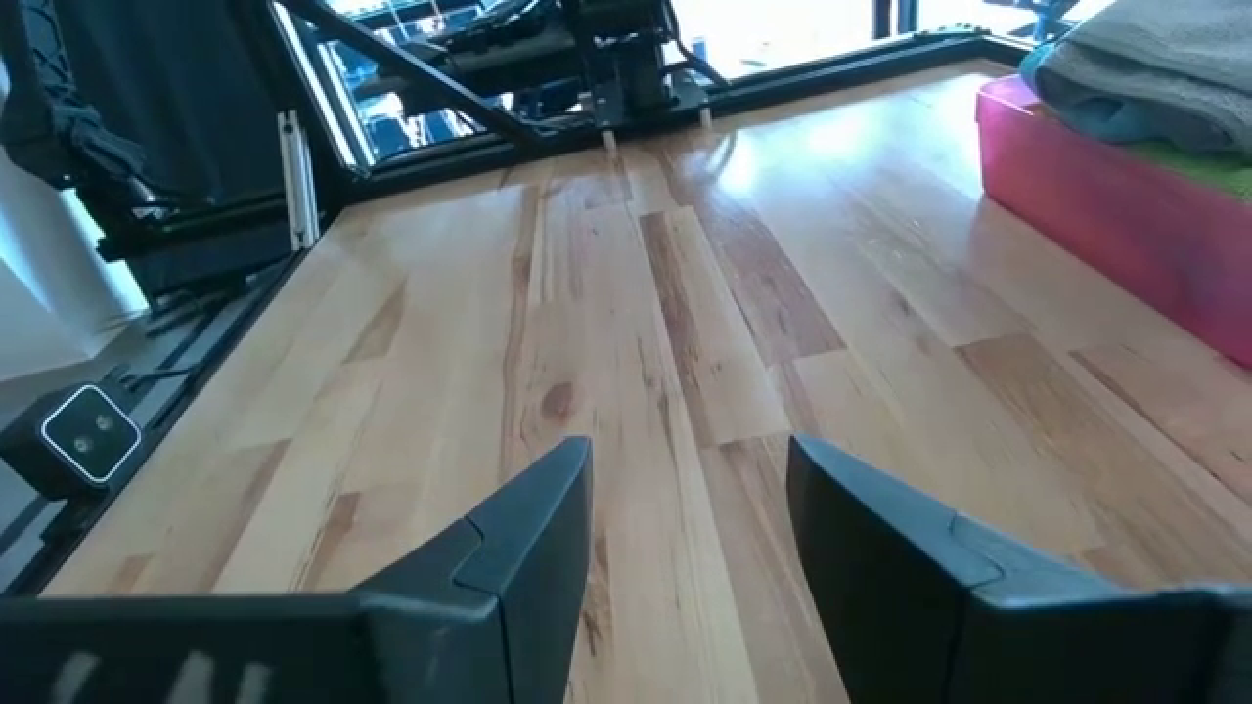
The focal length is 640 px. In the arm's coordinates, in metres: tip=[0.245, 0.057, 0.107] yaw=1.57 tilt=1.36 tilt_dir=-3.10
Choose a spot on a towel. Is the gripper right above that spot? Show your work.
Towel: pixel (1141, 77)
Spot straight below the gripper: below the image
Error right in the image ≈ 0.225 m
Error up in the image ≈ 0.235 m
Image right, in the arm's axes = (cos(yaw), sin(yaw)) = (cos(1.57), sin(1.57)) = (0.001, 1.000)
Image up, in the arm's axes = (-sin(yaw), cos(yaw)) = (-1.000, 0.001)
Move = error right * image right + error up * image up = 0.225 * (0.001, 1.000) + 0.235 * (-1.000, 0.001) = (-0.235, 0.225) m
Target = tip + move = (0.245, 0.057) + (-0.235, 0.225) = (0.010, 0.282) m
Length of the move = sqrt((-0.235)^2 + 0.225^2) = 0.325 m
Lined up (within 0.02 m)? 0.325 >= 0.02, so no
